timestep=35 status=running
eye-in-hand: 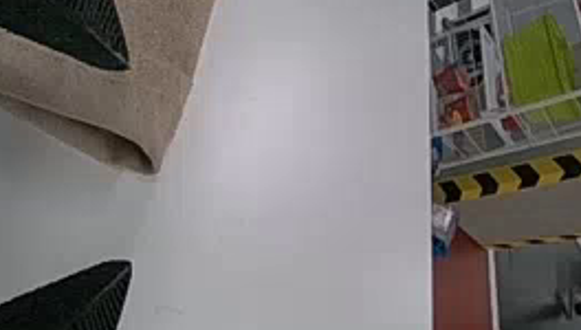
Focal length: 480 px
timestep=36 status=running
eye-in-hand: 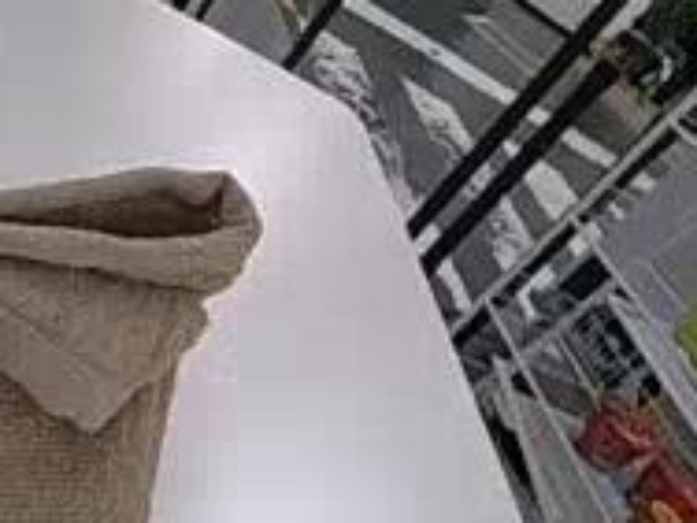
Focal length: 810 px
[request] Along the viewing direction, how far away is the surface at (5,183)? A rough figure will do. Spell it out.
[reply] forty-two centimetres
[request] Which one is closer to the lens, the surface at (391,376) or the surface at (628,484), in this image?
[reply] the surface at (391,376)
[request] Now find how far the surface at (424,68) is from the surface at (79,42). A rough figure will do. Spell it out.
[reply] four hundred ninety-seven centimetres
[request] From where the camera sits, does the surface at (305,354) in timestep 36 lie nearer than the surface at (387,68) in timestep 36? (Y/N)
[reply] Y
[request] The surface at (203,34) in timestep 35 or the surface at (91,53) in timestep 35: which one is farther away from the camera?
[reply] the surface at (203,34) in timestep 35
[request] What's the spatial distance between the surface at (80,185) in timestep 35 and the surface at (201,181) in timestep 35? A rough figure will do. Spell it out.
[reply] eight centimetres
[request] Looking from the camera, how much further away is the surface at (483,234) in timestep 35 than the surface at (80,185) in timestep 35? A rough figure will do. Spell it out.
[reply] two hundred fifty-five centimetres
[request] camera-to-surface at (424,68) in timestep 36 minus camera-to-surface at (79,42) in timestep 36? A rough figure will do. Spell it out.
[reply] four hundred eighty centimetres
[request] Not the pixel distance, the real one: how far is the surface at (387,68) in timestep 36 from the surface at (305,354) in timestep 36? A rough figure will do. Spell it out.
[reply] four hundred fifty-one centimetres
